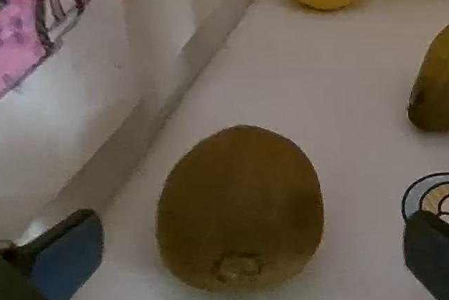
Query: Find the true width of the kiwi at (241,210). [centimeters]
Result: 5.4 centimetres
